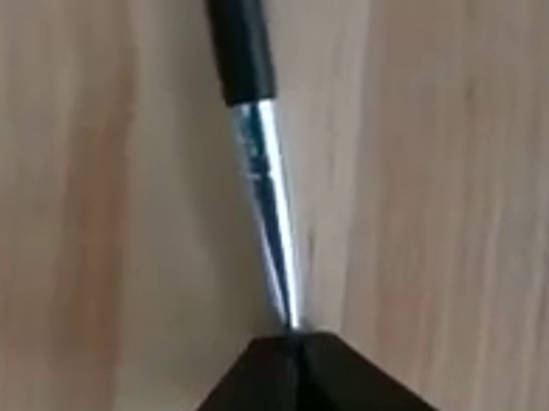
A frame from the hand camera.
In camera coordinates, the spot at (94, 60) has a depth of 9 cm.
Between the spot at (15, 54) and the spot at (477, 94), the distance is 5 cm.
The spot at (313, 206) appears at a camera distance of 10 cm.
The camera is separated from the spot at (15, 54) by 9 cm.
The depth of the spot at (384, 212) is 10 cm.
In this image, the depth of the spot at (477, 94) is roughly 9 cm.
The spot at (1, 266) sits 9 cm from the camera.
